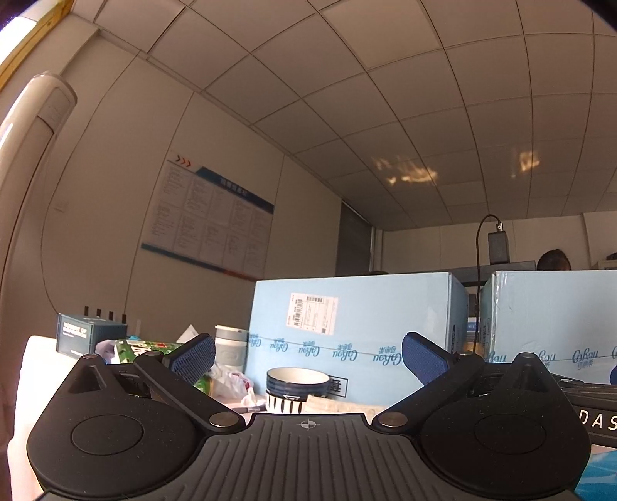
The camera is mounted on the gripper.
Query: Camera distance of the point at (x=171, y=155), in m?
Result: Approx. 1.805 meters.
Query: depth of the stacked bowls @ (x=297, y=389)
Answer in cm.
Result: Approx. 41.6 centimeters.
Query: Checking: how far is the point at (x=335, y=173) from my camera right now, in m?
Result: Approx. 3.051 meters.
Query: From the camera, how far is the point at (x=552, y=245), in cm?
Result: Approx. 283.5 centimeters.
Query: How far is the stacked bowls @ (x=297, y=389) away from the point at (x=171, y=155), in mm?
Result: Approx. 1965 millimeters.
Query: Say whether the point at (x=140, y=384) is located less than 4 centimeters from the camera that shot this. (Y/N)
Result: N.
